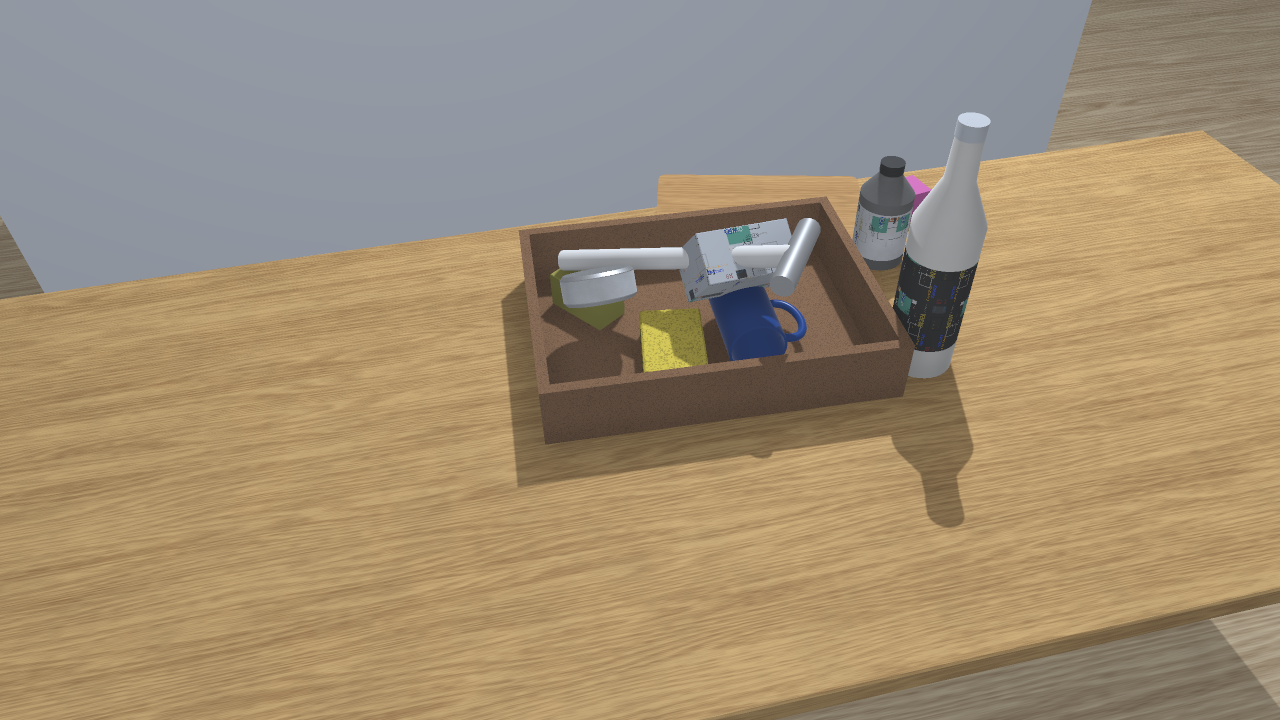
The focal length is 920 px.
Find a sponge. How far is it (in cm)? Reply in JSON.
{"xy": [672, 339], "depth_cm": 104.9}
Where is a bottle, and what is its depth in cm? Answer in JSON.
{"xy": [884, 215], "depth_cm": 114.9}
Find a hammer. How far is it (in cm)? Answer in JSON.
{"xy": [679, 258], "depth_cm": 104.4}
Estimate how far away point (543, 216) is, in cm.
172.2
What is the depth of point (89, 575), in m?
0.876
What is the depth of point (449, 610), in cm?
84.0
